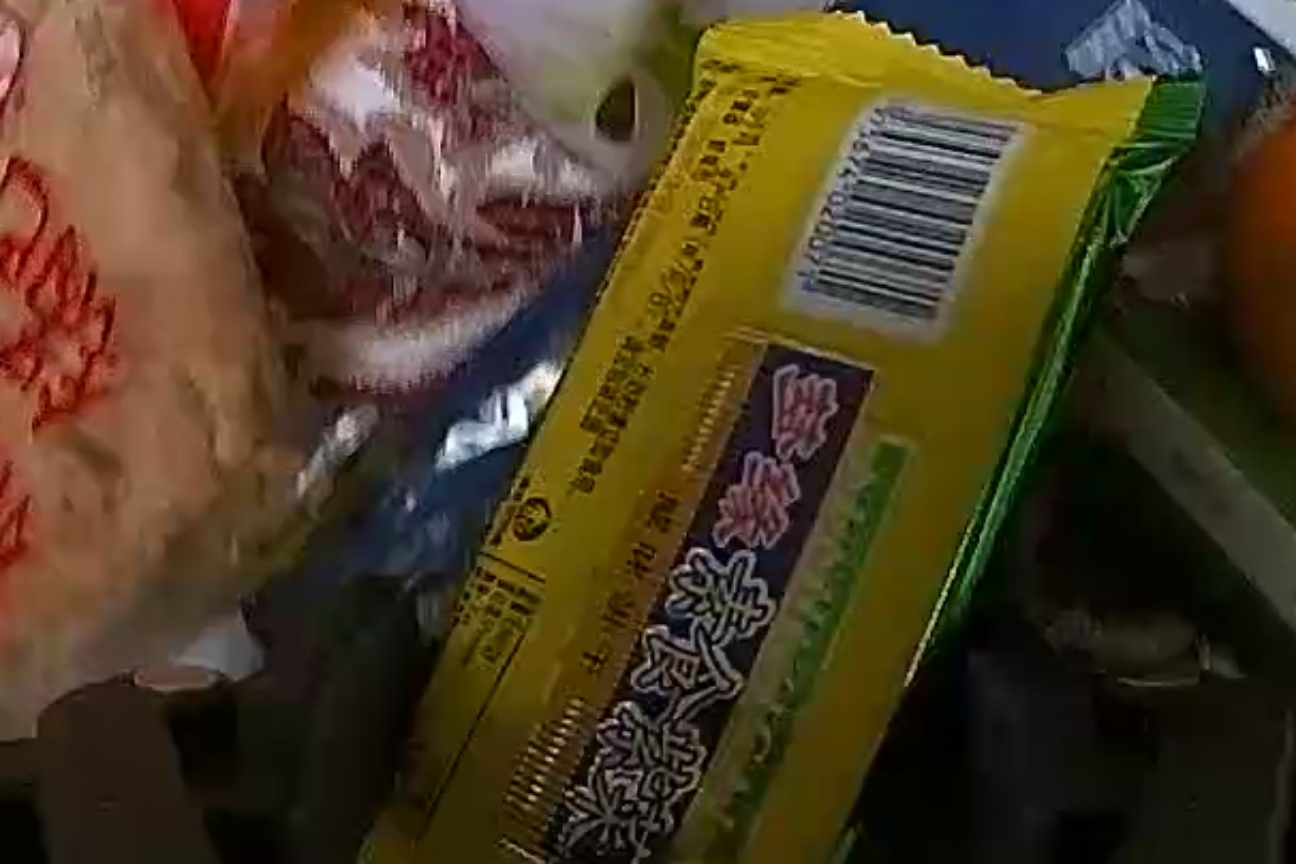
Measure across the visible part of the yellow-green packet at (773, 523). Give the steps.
Physical span ≈ 3.7 cm
Edge pixels: (544, 424), (960, 604)
Span in pixels = √((960 - 544)² + (604 - 424)²) = 453 px
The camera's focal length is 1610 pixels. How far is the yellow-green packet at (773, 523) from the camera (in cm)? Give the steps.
Depth = focal length × physical span / span in pixels = 1610 × 3.7 / 453 = 13.2 cm
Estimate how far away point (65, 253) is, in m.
0.176
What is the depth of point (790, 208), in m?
0.135
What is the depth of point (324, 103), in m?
0.211
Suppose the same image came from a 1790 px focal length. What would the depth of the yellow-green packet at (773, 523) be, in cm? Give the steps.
Depth = focal length × physical span / span in pixels = 1790 × 3.7 / 453 = 14.6 cm
